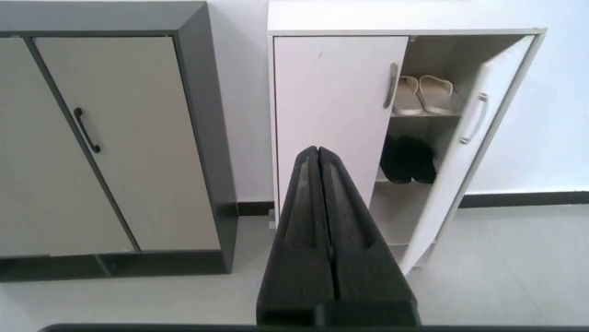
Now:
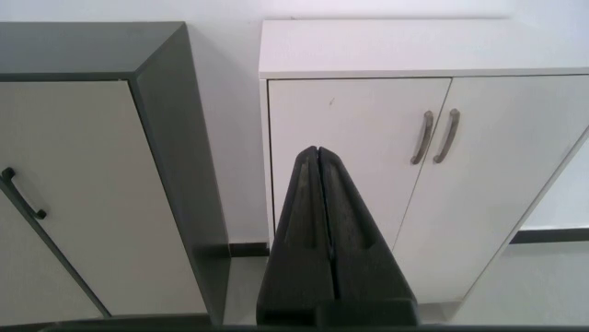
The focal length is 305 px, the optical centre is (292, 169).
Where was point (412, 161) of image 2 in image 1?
[384, 105]
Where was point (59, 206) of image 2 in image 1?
[111, 144]
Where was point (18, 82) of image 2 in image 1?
[95, 38]
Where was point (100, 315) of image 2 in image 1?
[132, 249]
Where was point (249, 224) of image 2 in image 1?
[255, 184]
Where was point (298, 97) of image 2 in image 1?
[296, 50]
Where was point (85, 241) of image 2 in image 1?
[127, 175]
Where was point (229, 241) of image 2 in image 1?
[237, 199]
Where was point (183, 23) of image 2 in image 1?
[205, 2]
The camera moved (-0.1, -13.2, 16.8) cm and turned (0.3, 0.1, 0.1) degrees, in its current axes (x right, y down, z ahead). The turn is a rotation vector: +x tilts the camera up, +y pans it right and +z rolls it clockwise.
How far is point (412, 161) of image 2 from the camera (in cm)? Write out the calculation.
Match in image 1: (384, 105)
Lens distortion: small
Corrected for the turn = (384, 105) rotated by (-0.3, -0.1, -0.1) degrees = (383, 107)
Disparity in y = 107 - 161 = -54 px
Pixels from centre = 107 - 169 = -62 px
Depth = (focal length · move down - pixels from centre · move ahead) / disparity = (305 · (-13.2) - (-62) · 16.8) / (-54) = (-4026 - (-1041.6)) / (-54) = -2984.4 / (-54) = 55.3 cm
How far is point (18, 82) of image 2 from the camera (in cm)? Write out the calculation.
Match in image 1: (95, 38)
Lens distortion: small
Corrected for the turn = (95, 38) rotated by (-0.3, -0.1, -0.1) degrees = (94, 40)
Disparity in x = 94 - 18 = 76 px
Pixels from centre = 94 - 292 = -198 px
Depth = (focal length · move right - pixels from centre · move ahead) / disparity = (305 · (-0.1) - (-198) · 16.8) / 76 = (-30.5 - (-3326.4)) / 76 = 3295.9 / 76 = 43.4 cm
